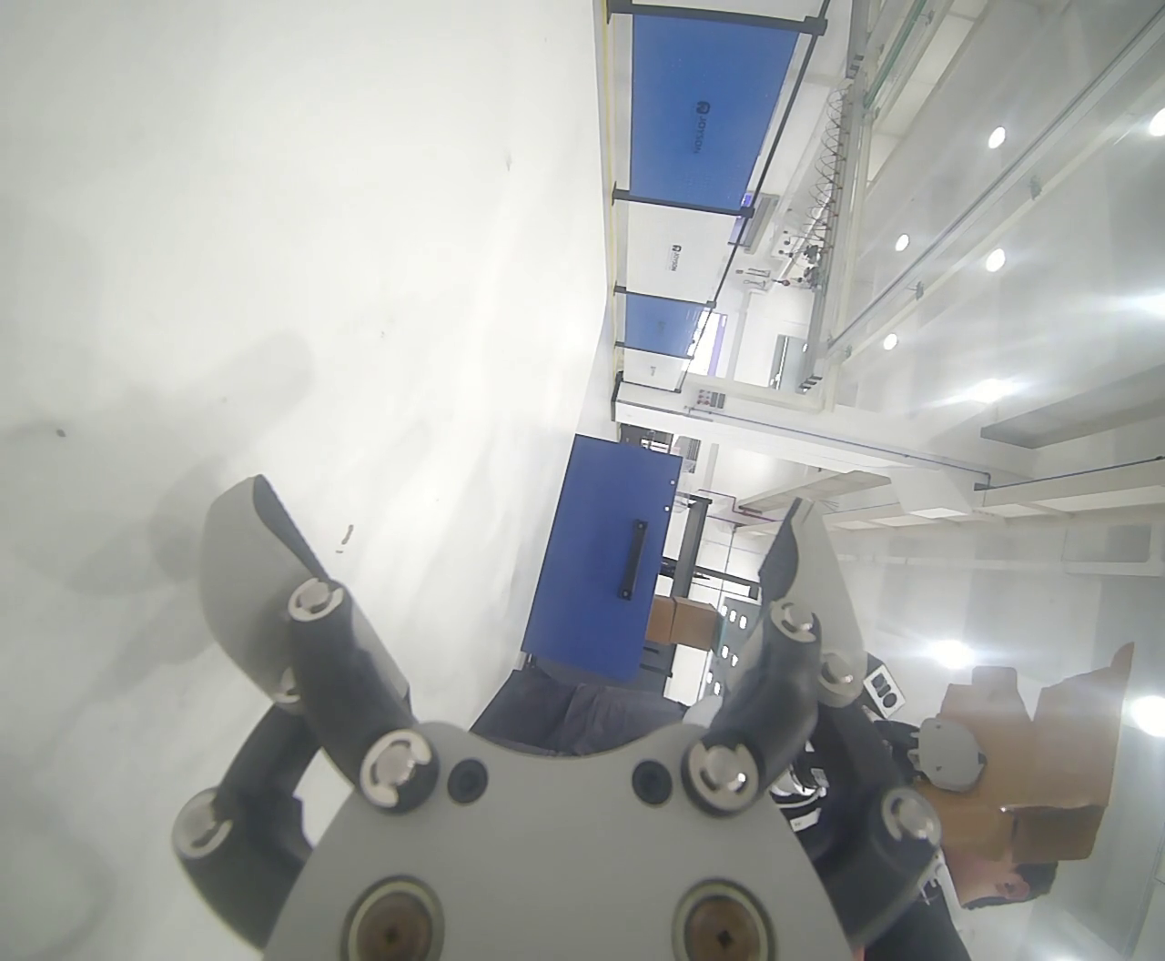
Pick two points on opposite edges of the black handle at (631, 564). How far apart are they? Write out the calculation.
True span ≈ 14.0 cm
Edge pixels: (624, 599), (642, 520)
Apparent span = √((642 - 624)² + (599 - 520)²) = 81 px
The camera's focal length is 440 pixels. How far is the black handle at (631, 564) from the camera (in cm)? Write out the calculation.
Depth = focal length · true span / apparent span = 440 · 14.0 / 81 = 76.0 cm
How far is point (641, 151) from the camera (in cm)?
320.9
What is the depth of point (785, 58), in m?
2.313
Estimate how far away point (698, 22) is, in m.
2.264
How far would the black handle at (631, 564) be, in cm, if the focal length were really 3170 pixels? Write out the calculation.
Depth = focal length · true span / apparent span = 3170 · 14.0 / 81 = 547.9 cm
